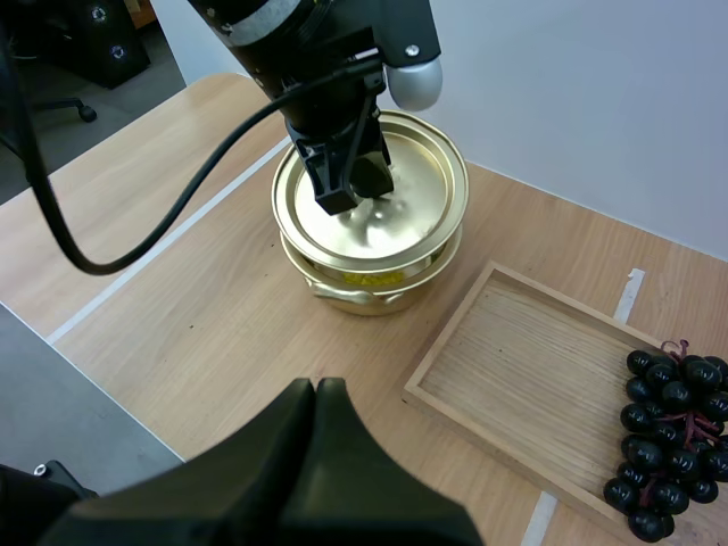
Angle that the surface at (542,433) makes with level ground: 1°
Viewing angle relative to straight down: 36°
